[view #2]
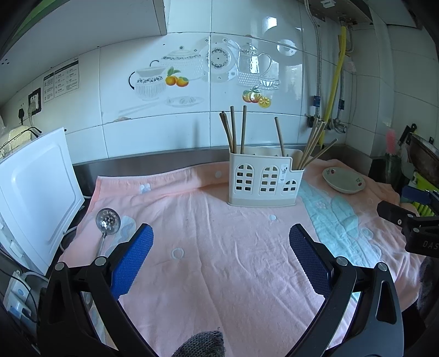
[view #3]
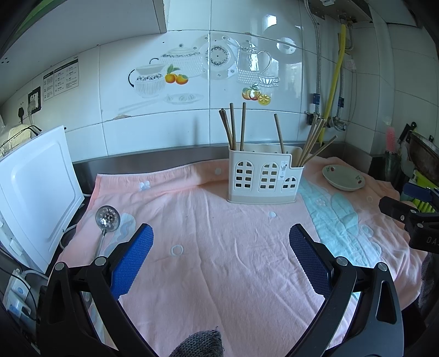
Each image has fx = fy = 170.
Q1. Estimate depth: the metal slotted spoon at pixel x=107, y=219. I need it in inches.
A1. Approx. 12.5 inches

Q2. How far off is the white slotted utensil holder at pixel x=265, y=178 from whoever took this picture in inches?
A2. Approx. 15.8 inches

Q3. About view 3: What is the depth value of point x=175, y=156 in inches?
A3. Approx. 18.8 inches

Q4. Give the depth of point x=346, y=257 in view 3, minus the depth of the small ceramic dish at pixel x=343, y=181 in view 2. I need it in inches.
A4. -10.8 inches

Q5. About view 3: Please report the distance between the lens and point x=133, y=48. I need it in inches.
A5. Approx. 12.5 inches

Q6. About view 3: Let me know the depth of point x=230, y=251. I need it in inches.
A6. Approx. 11.7 inches

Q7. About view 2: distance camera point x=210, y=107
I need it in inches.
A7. Approx. 18.0 inches

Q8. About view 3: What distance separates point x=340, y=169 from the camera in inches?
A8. Approx. 22.3 inches

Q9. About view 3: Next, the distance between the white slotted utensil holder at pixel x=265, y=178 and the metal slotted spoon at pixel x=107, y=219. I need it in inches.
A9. Approx. 15.3 inches

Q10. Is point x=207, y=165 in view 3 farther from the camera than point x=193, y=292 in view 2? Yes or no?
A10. Yes

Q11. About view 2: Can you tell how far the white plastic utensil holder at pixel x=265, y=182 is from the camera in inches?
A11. Approx. 15.8 inches

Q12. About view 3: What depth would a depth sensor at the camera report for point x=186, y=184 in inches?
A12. Approx. 18.8 inches

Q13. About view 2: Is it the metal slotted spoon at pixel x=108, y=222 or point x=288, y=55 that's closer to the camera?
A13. The metal slotted spoon at pixel x=108, y=222

